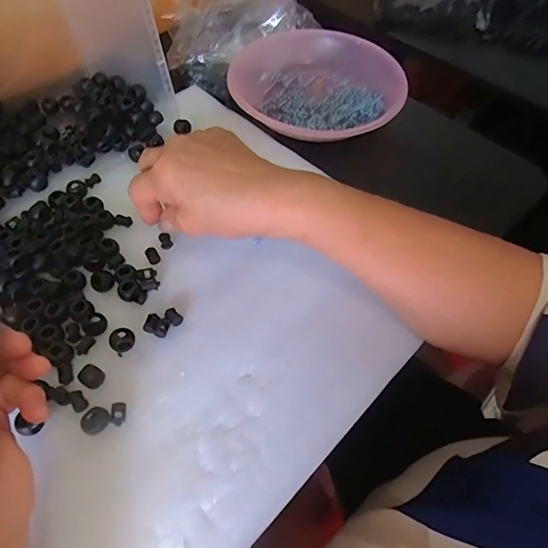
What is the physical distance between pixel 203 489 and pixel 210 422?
0.134 feet

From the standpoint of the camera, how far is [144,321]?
13.03 inches

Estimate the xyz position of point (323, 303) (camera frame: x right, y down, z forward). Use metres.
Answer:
(0.039, 0.023, 0.339)

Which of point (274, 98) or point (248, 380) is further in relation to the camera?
point (274, 98)

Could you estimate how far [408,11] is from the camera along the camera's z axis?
2.056 ft

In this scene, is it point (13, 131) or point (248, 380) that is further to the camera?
point (13, 131)

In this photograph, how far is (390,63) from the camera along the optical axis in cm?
48.6

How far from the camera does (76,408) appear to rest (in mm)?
291

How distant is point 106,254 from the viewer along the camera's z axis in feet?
1.18

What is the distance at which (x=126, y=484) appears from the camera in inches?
10.64

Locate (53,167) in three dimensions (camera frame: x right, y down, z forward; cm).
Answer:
(-20.8, -10.1, 41.3)

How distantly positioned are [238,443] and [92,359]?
0.12 m

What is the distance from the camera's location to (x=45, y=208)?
382mm

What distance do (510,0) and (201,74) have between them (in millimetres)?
515

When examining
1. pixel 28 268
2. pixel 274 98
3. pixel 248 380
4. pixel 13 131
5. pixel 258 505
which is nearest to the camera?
pixel 258 505

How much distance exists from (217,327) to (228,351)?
21 mm

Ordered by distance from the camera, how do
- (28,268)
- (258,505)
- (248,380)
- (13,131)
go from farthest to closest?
(13,131)
(28,268)
(248,380)
(258,505)

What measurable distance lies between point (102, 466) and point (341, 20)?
66.5 centimetres

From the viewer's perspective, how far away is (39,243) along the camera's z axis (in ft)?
1.18

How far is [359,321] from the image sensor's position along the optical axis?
33.3 cm

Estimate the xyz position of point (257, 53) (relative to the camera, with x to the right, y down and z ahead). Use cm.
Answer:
(-1.9, -26.1, 51.7)

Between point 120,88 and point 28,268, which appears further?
point 120,88

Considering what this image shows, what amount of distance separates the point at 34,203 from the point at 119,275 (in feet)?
0.40
